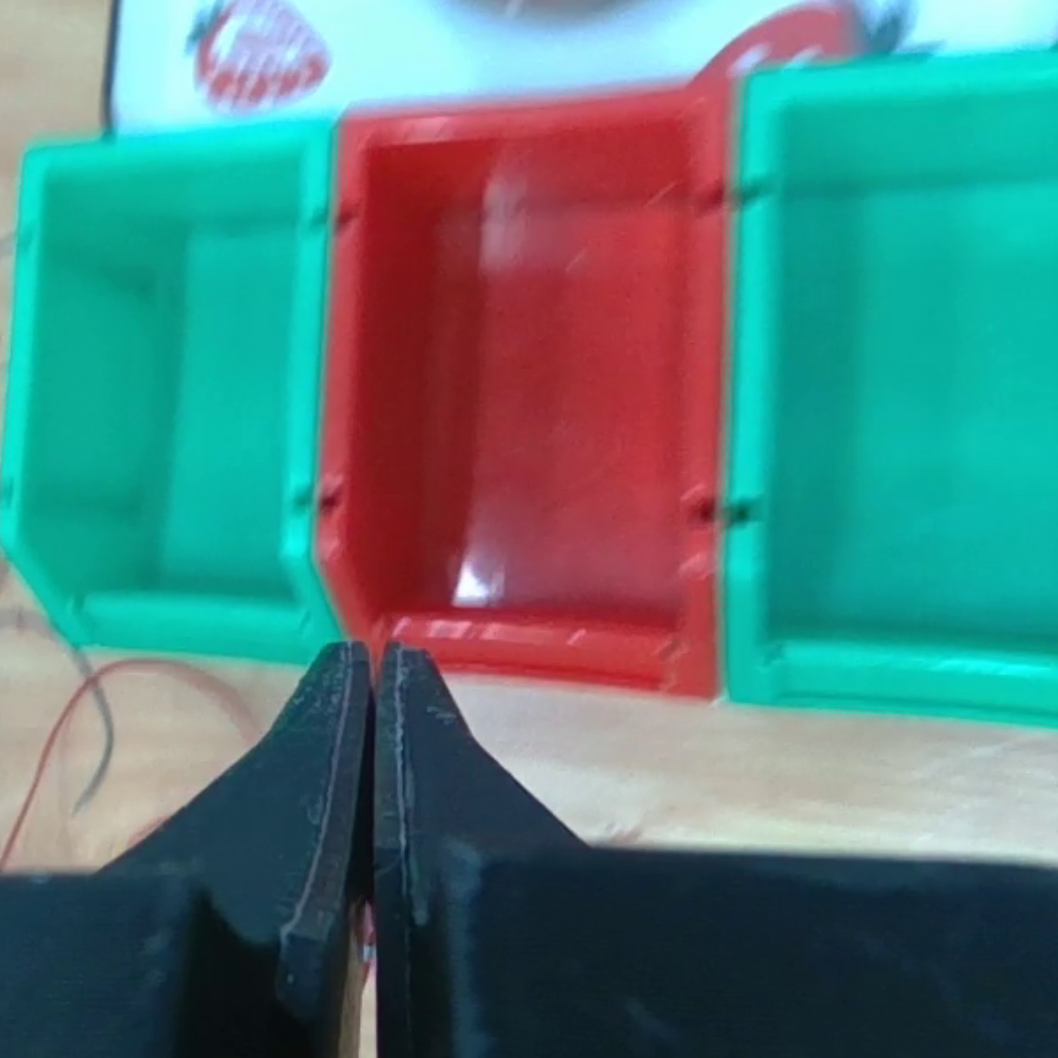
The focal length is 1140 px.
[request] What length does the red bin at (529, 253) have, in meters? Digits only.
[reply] 0.18
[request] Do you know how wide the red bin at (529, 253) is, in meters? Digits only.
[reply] 0.12
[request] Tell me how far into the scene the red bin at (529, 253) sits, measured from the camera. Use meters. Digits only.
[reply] 0.41
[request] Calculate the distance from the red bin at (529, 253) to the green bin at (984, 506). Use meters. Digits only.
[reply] 0.17
